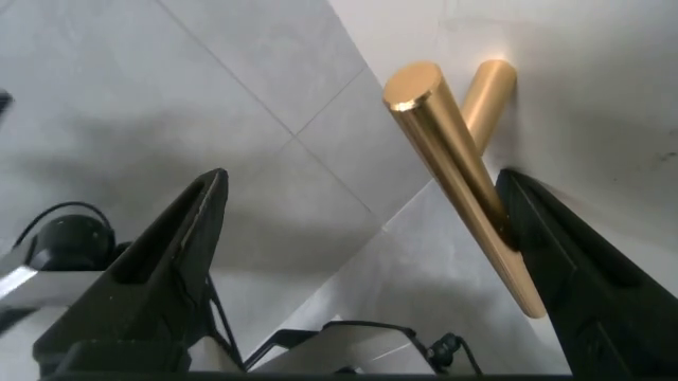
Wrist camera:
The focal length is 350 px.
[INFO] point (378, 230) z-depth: 35.7 inches.
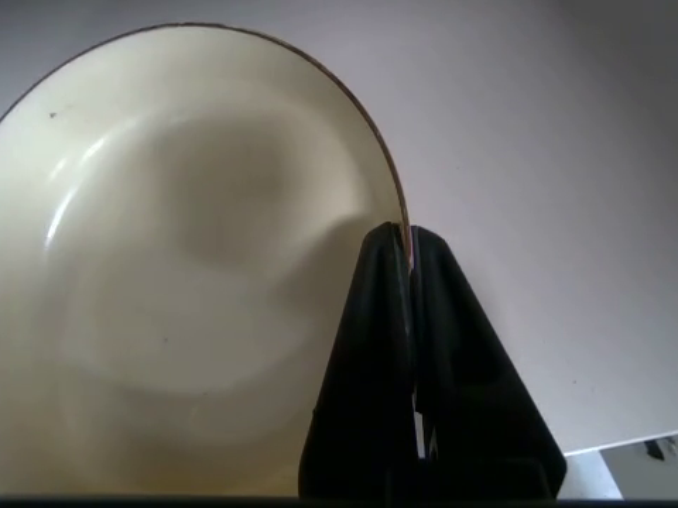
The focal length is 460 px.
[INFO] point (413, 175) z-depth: 6.7 inches.
